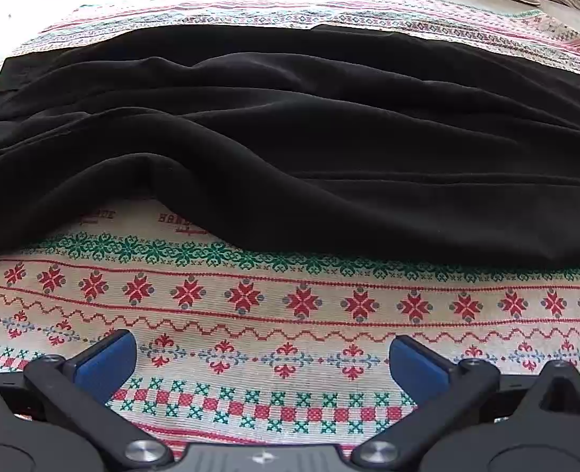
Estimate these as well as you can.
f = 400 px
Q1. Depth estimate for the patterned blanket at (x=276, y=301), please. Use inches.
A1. It's roughly 7.4 inches from the lens.

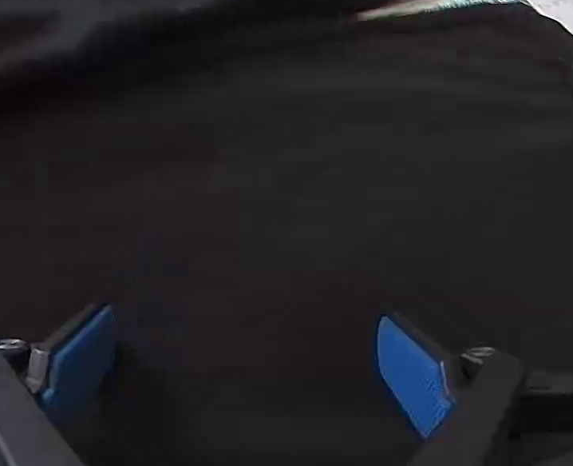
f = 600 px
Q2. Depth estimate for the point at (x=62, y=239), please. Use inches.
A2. It's roughly 6.6 inches from the lens.

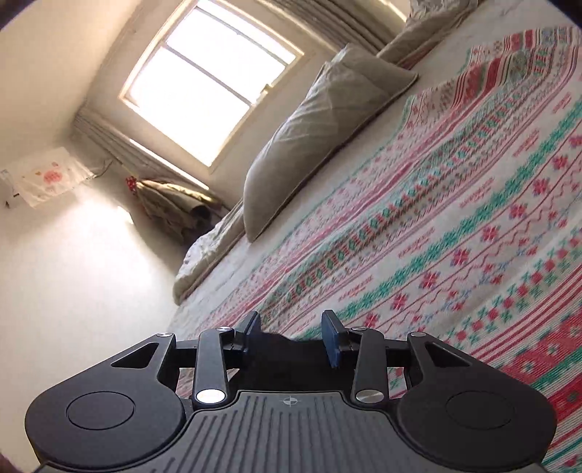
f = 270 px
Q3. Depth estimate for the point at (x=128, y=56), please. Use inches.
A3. It's roughly 68.0 inches from the lens.

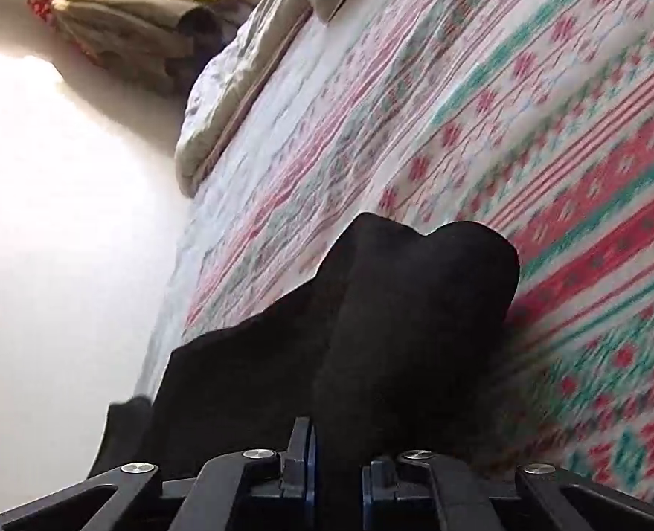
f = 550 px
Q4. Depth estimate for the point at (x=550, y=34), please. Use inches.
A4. It's roughly 9.2 inches from the lens.

